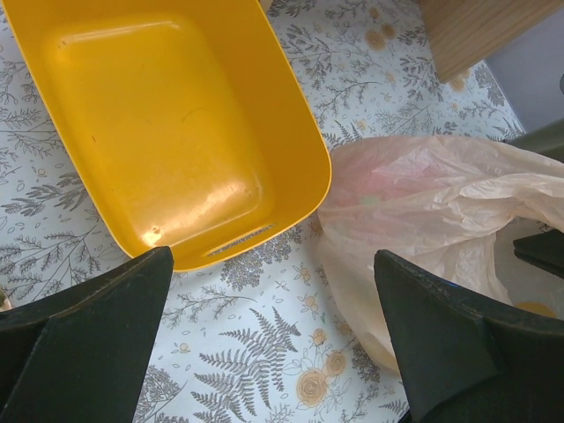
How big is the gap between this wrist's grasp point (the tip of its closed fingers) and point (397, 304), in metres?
0.055

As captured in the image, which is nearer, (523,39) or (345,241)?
(345,241)

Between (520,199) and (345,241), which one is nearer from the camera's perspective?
(520,199)

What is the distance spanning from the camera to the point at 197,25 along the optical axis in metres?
0.420

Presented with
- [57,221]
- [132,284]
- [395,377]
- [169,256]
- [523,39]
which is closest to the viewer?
[132,284]

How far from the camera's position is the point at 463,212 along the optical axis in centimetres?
30.5

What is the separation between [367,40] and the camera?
1.818 ft

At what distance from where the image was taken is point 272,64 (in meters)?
0.350

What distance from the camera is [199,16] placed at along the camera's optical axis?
41.0cm

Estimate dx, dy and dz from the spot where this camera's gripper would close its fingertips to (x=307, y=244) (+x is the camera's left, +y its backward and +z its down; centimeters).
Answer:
(-4.3, -28.9, 2.0)

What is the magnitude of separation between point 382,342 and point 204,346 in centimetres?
18.8

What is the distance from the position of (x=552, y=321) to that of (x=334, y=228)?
12.16 inches

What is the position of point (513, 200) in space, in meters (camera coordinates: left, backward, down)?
(-0.214, -0.306, -0.013)

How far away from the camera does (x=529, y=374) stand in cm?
5.9

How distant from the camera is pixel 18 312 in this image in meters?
0.079

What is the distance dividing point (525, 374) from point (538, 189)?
0.285 meters

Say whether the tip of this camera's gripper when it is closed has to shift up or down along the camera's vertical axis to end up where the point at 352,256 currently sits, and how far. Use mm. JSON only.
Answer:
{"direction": "down", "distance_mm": 26}

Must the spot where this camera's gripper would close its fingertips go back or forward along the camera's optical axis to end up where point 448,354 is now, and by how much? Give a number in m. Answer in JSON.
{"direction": "back", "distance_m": 0.063}

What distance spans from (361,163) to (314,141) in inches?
2.95

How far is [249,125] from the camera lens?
1.384ft

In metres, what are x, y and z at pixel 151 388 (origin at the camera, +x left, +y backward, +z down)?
(0.123, -0.339, 0.172)

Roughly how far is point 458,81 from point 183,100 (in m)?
0.506

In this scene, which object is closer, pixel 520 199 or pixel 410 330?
pixel 410 330

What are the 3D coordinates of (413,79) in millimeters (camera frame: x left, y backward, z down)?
(-234, -578, -227)

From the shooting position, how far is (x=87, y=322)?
0.084 m

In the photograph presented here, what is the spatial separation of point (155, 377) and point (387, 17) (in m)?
0.636

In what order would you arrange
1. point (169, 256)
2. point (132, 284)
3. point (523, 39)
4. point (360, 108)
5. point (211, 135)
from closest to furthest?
point (132, 284) < point (169, 256) < point (211, 135) < point (360, 108) < point (523, 39)
